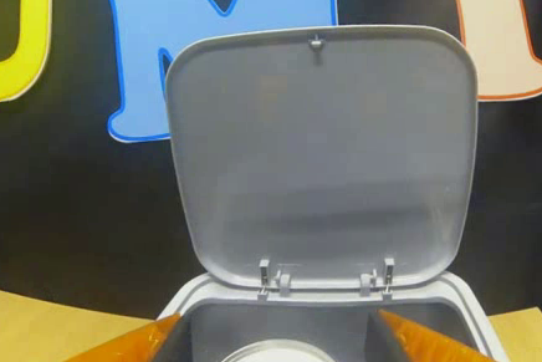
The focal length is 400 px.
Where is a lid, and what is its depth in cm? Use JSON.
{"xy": [322, 113], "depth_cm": 23.8}
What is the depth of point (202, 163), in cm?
26.0
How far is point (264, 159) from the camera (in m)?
0.25
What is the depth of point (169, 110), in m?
0.25
